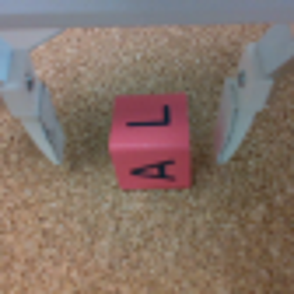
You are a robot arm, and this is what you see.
check: width of the pink block < 2 centimeters? Write 1 for yes and 0 for no. 0
